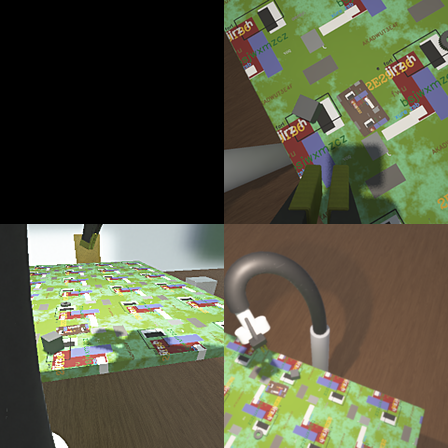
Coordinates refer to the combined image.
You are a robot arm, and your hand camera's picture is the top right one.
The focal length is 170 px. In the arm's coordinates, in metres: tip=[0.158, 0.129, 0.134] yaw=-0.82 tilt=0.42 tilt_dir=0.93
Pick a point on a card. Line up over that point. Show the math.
Card: at (362, 108)
Going straight down, the gripper lands at: (350, 148)
Gap right in the image ≈ 0.020 m
Gap up in the image ≈ 0.067 m
Image right, in the arm's axes = (cos(yaw), sin(yaw)) = (cos(-0.82), sin(-0.82)) = (0.682, -0.731)
Image up, in the arm's axes = (-sin(yaw), cos(yaw)) = (0.731, 0.682)
Move = gap right * image right + gap up * image up = 0.020 * (0.682, -0.731) + 0.067 * (0.731, 0.682) = (0.063, 0.031) m
Goal = tip + move = (0.158, 0.129) + (0.063, 0.031) = (0.221, 0.160) m
Length of the move = sqrt(0.063^2 + 0.031^2) = 0.070 m
Lined up to begin with (within 0.02 m)? 0.070 >= 0.02, so no
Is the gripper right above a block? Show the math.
Block: at (307, 108)
Going straight down, the gripper lands at: (350, 148)
Gap right in the image ≈ -0.066 m
Gap up in the image ≈ 0.061 m
Image right, in the arm's axes = (cos(yaw), sin(yaw)) = (cos(-0.82), sin(-0.82)) = (0.682, -0.731)
Image up, in the arm's axes = (-sin(yaw), cos(yaw)) = (0.731, 0.682)
Move = gap right * image right + gap up * image up = -0.066 * (0.682, -0.731) + 0.061 * (0.731, 0.682) = (0.000, 0.090) m
Goal = tip + move = (0.158, 0.129) + (0.000, 0.090) = (0.158, 0.219) m
Length of the move = sqrt(0.000^2 + 0.090^2) = 0.090 m
Lined up (within 0.02 m)? 0.090 >= 0.02, so no
